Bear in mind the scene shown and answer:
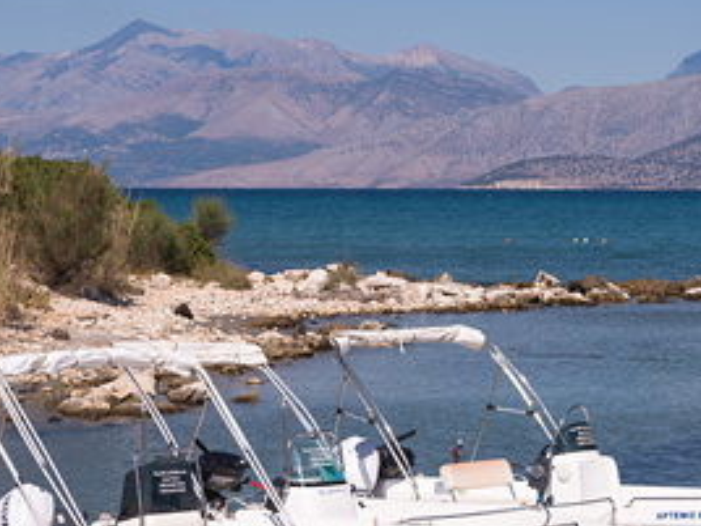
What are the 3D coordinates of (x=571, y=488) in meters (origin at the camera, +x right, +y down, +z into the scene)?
(2.17, 2.20, 16.37)

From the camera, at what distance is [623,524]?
51.2 ft

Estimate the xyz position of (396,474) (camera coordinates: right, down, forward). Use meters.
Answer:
(0.47, 2.18, 17.17)

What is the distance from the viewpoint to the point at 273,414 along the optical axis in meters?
29.4

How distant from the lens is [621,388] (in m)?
34.4

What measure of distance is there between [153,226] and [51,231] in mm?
8625

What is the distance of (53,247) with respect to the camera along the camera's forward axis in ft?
134

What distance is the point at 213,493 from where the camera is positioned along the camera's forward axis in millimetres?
15522

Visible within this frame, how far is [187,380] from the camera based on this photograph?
31.9 meters

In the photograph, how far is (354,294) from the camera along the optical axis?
173ft

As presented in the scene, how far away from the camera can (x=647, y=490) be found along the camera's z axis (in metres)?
16.9

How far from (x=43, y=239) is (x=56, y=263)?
0.70m

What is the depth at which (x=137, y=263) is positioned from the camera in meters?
48.2

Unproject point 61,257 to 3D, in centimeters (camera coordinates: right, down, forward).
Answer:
(-701, -11, 4099)
